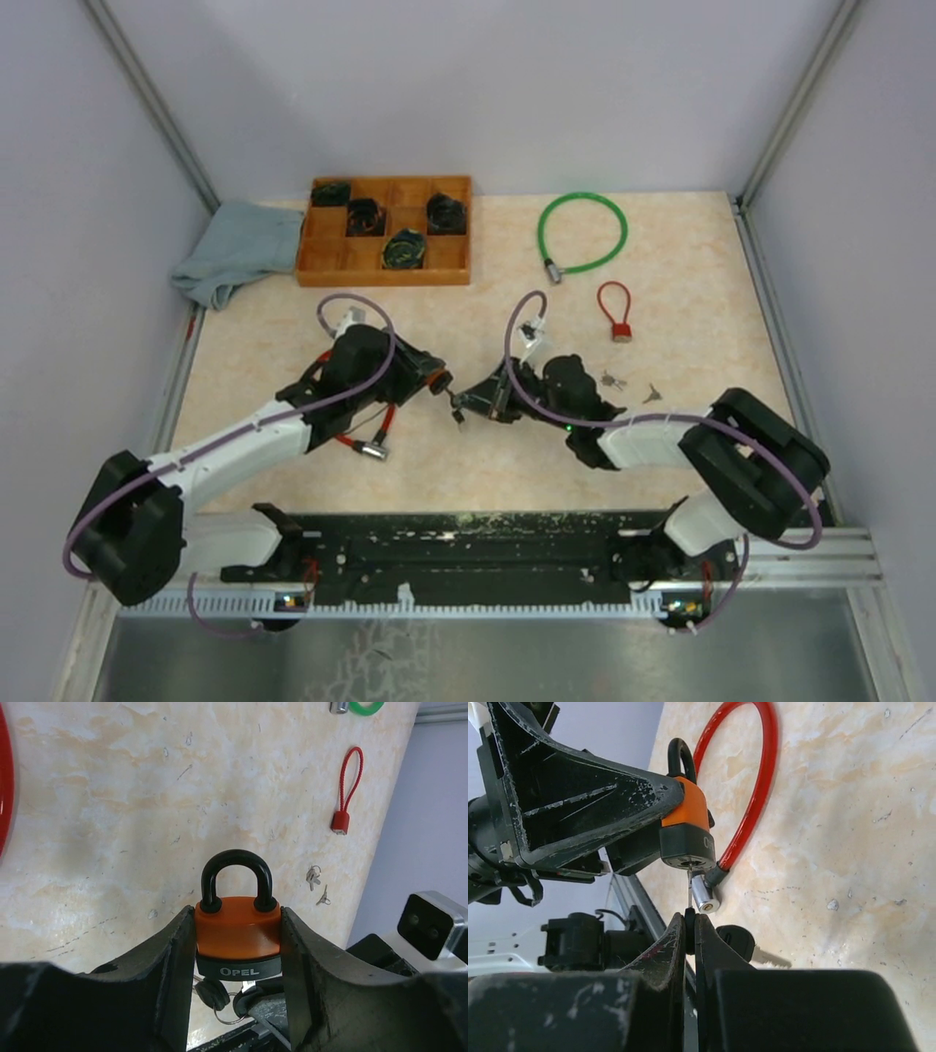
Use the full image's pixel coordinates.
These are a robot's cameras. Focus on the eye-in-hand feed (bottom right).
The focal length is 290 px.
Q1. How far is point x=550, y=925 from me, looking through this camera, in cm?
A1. It's about 40.3 centimetres away.

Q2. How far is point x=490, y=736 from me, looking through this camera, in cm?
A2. It's about 15.7 centimetres away.

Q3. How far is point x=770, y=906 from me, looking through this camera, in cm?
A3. It's about 25.4 centimetres away.

